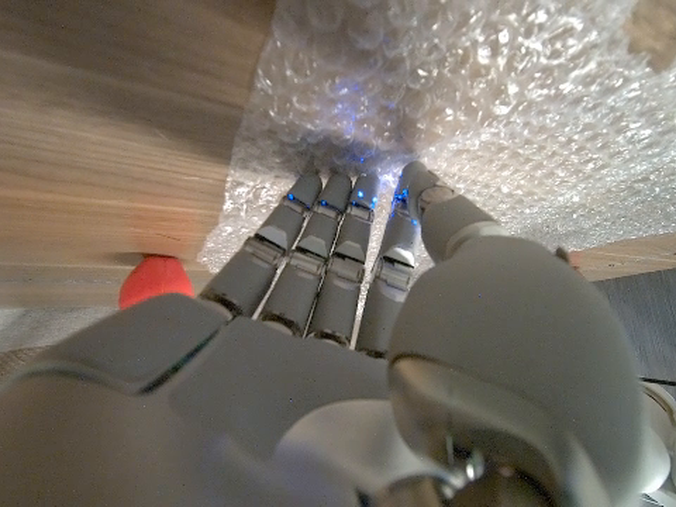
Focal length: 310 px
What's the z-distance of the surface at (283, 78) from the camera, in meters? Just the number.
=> 0.105
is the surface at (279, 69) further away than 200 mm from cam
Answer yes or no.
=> No.
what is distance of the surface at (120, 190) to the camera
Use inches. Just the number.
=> 6.7
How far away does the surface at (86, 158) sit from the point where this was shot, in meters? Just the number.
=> 0.144
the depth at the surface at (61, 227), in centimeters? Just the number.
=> 21.5
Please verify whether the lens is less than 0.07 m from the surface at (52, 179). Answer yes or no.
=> No.
